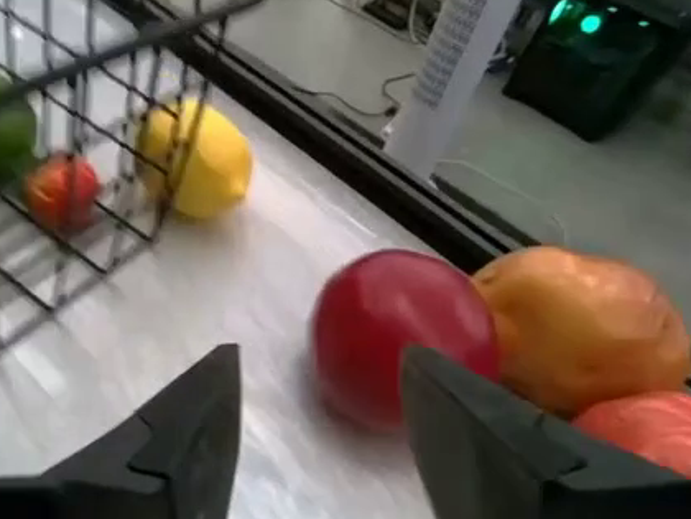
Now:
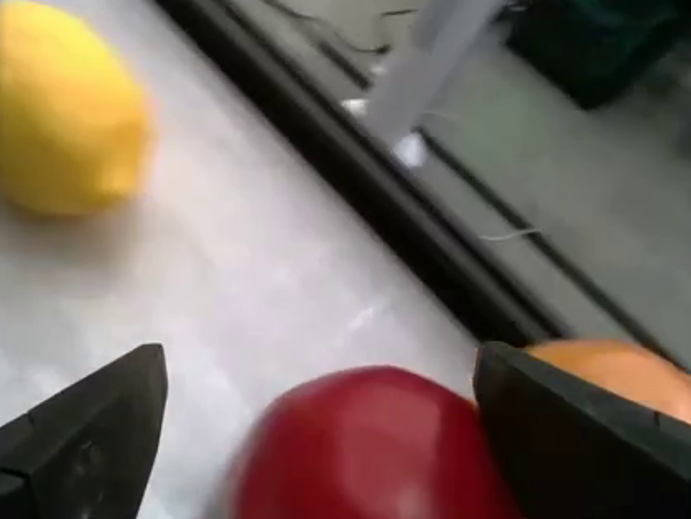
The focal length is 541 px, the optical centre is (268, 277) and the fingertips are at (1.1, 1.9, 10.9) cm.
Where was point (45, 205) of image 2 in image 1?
[193, 211]
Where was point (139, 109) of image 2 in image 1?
[246, 150]
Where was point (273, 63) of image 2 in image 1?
[324, 126]
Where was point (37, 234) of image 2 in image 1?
[187, 230]
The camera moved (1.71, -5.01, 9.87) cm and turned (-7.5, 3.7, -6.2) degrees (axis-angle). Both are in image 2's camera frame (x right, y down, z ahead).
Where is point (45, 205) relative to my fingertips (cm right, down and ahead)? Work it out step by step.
In image 1: (193, 211)
Lens distortion: small
Corrected for the turn = (193, 211) rotated by (7.5, -3.7, 6.2) degrees = (166, 126)
Shift in x = 166 - 45 = 121 px
Pixels from centre = 166 - 268 = -102 px
Depth = (focal length × move right - pixels from centre × move ahead) / shift = (541 × 1.71 - (-102) × 9.87) / 121 = (925.11 - (-1006.74)) / 121 = 1931.85 / 121 = 16.0 cm
Right of the camera = (x - centre x) × depth / focal length = (45 - 268) × 16.0 / 541 = -6.6 cm
Down from the camera = (y - centre y) × depth / focal length = (205 - 277) × 16.0 / 541 = -2.1 cm
From the fingertips = (right, down, depth) - fingertips = (-6.6, -2.1, 16.0) - (1.1, 1.9, 10.9) = (-7.7, -4.0, 5.1) cm
Would closing now pinch that exact spot? no
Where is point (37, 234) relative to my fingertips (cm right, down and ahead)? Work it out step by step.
In image 1: (187, 230)
Lens distortion: small
Corrected for the turn = (187, 230) rotated by (7.5, -3.7, 6.2) degrees = (158, 146)
Shift in x = 158 - 37 = 121 px
Pixels from centre = 158 - 268 = -110 px
Depth = (focal length × move right - pixels from centre × move ahead) / shift = (541 × 1.71 - (-110) × 9.87) / 121 = (925.11 - (-1085.7)) / 121 = 2010.81 / 121 = 16.6 cm
Right of the camera = (x - centre x) × depth / focal length = (37 - 268) × 16.6 / 541 = -7.1 cm
Down from the camera = (y - centre y) × depth / focal length = (234 - 277) × 16.6 / 541 = -1.3 cm
From the fingertips = (right, down, depth) - fingertips = (-7.1, -1.3, 16.6) - (1.1, 1.9, 10.9) = (-8.2, -3.2, 5.7) cm
Would closing now pinch that exact spot? no
